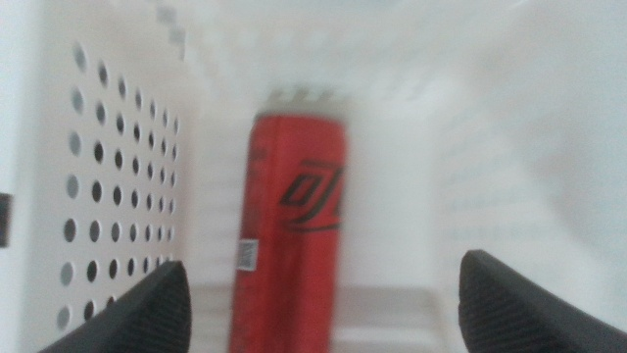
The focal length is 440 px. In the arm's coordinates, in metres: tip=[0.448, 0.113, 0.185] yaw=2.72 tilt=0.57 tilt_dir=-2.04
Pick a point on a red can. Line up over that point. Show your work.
Red can: pixel (293, 240)
Where the gripper would land: (317, 280)
Gap right in the image ≈ -0.013 m
Gap up in the image ≈ 0.021 m
Image right, in the arm's axes = (cos(yaw), sin(yaw)) = (cos(2.72), sin(2.72)) = (-0.912, 0.409)
Image up, in the arm's axes = (-sin(yaw), cos(yaw)) = (-0.409, -0.912)
Move = gap right * image right + gap up * image up = -0.013 * (-0.912, 0.409) + 0.021 * (-0.409, -0.912) = (0.003, -0.024) m
Target = tip + move = (0.448, 0.113) + (0.003, -0.024) = (0.451, 0.089) m
Distance to move = sqrt(0.003^2 + (-0.024)^2) = 0.024 m
Already lined up (within 0.02 m)? 0.024 >= 0.02, so no
